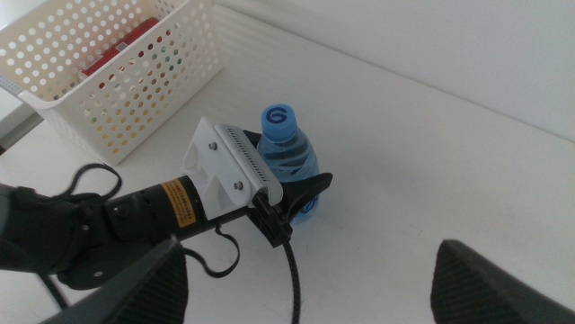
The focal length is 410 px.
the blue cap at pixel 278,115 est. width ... 3.0 centimeters
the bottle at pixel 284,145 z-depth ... 36.9 centimeters
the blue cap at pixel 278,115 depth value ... 35.5 centimeters
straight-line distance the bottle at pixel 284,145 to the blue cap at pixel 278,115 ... 2.9 centimeters
